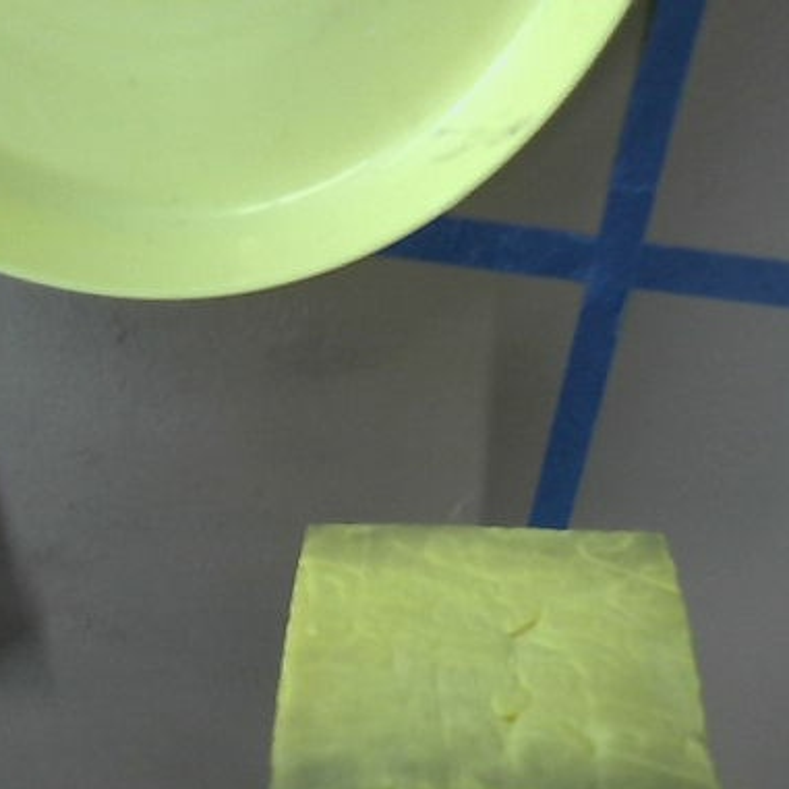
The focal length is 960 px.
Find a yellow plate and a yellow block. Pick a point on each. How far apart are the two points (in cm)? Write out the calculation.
Yellow plate: at (160, 125), depth ≈ 18.3 cm
Yellow block: at (493, 727), depth ≈ 12.7 cm
Difference across the image ≈ 11.8 cm
Depth difference = 18.3 - 12.7 = 5.6 cm
Straight-line distance = √(difference across the image² + depth difference²) = √(11.8² + 5.6²) = 13.1 cm
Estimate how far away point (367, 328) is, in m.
0.209
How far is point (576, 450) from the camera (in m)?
0.226
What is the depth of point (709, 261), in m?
0.205
